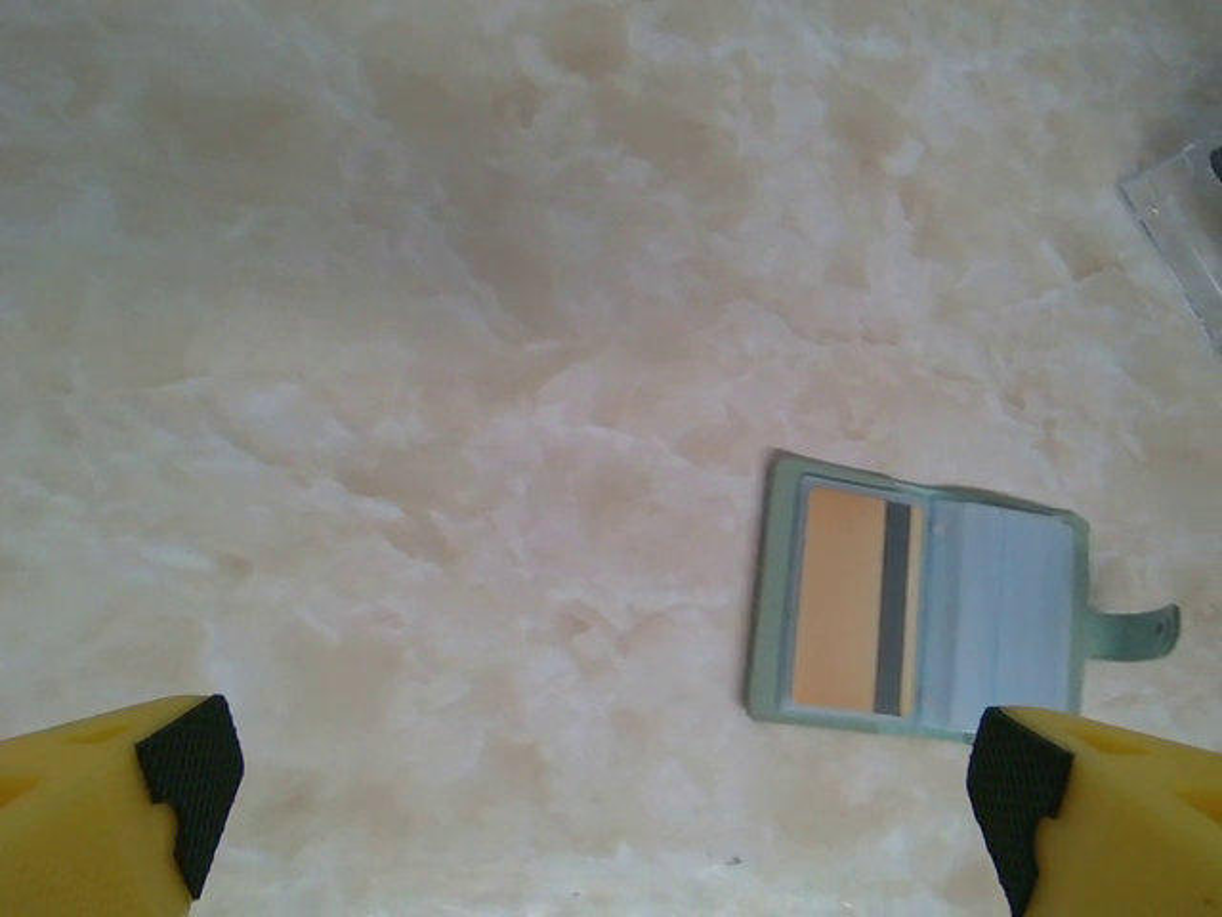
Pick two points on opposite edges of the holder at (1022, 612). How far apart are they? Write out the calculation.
Real span ≈ 17.1 cm
Edges: (755, 584), (1179, 634)
Span in pixels = √((1179 - 755)² + (634 - 584)²) = 427 px
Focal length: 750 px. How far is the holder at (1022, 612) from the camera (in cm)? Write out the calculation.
Depth = focal length · real span / span in pixels = 750 · 17.1 / 427 = 30.0 cm
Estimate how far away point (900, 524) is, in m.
0.311
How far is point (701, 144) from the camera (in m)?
0.323
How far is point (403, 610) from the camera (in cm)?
26.9
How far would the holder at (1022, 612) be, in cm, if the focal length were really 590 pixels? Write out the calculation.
Depth = focal length · real span / span in pixels = 590 · 17.1 / 427 = 23.6 cm
